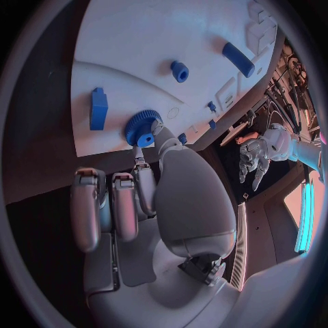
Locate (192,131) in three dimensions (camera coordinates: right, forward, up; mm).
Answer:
(93, 261, 78)

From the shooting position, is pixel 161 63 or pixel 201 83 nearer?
pixel 161 63

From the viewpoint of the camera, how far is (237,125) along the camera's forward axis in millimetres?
1211

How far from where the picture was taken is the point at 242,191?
182.3 cm

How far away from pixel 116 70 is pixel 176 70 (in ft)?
0.165

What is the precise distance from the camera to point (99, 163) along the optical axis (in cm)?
15.8

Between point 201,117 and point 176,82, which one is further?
point 201,117

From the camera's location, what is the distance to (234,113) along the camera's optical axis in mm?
331

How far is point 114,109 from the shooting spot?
8.7 cm

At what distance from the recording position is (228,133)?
4.455ft

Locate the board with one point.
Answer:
[123,42]

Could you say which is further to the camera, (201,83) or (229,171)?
(229,171)

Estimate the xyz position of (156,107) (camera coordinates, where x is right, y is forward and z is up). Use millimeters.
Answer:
(-7, 118, 62)

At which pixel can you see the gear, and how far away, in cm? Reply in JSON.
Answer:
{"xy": [141, 128], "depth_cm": 11.7}

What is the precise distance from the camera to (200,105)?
6.45 inches

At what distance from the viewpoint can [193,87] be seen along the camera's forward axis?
0.102 metres

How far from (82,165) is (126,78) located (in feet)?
0.454

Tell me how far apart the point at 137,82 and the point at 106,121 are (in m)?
0.051

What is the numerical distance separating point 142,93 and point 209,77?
0.097 meters
